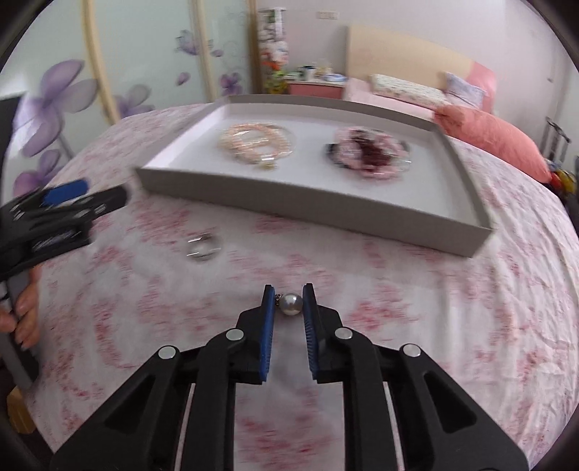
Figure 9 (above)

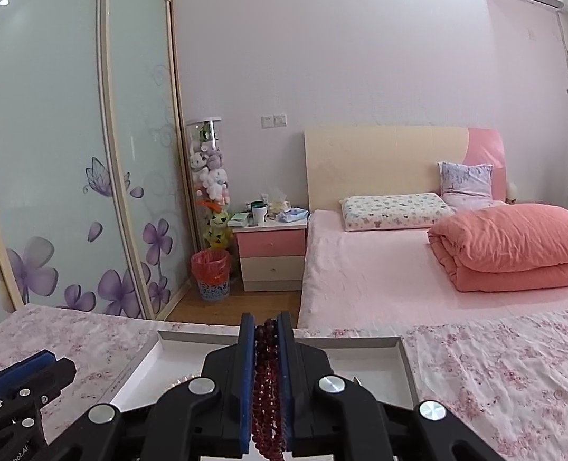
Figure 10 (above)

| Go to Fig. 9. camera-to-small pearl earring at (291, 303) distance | 118 mm. |
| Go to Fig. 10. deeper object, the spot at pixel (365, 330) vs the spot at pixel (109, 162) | The spot at pixel (109, 162). |
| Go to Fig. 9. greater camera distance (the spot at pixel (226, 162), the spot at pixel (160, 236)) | The spot at pixel (226, 162). |
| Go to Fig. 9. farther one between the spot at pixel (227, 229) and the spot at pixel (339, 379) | The spot at pixel (227, 229). |
